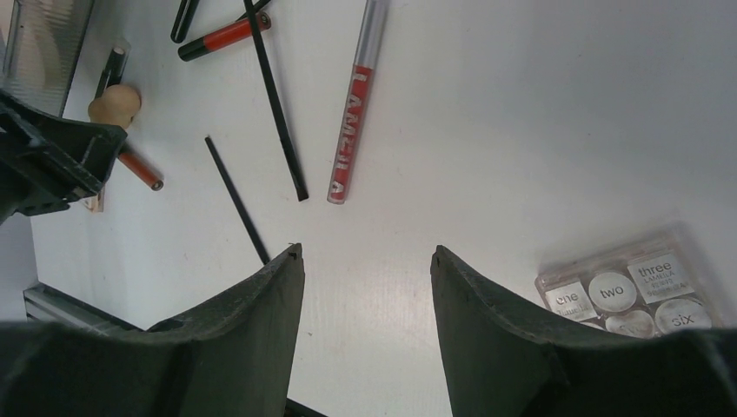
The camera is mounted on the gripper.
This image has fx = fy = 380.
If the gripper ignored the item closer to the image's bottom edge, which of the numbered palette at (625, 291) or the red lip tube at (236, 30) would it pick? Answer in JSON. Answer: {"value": "the red lip tube"}
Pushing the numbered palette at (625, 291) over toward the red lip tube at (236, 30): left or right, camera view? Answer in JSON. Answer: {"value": "left"}
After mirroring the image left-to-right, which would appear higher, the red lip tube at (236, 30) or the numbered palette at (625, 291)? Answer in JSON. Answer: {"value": "the red lip tube"}
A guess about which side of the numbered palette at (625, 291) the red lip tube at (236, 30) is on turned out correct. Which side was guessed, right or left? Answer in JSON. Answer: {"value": "left"}
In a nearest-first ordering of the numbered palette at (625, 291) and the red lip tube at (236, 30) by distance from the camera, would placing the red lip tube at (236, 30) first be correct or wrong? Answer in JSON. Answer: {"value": "wrong"}
